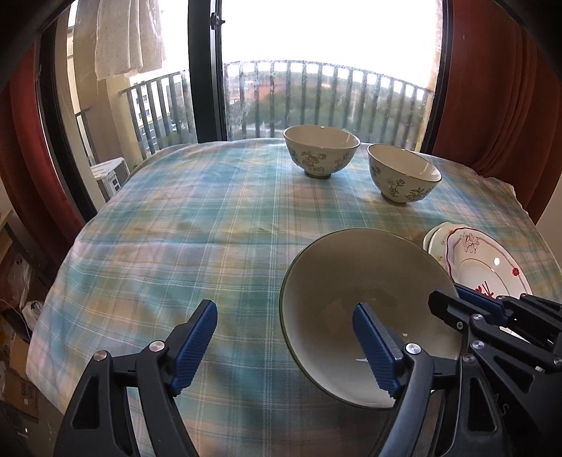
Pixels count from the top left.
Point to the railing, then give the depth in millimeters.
(316, 91), 1554 mm
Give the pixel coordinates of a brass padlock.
I can't see the brass padlock here.
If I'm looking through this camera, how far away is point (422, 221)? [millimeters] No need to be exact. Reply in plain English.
277 mm, roughly.
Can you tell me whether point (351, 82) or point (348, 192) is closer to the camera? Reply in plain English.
Looks like point (348, 192).
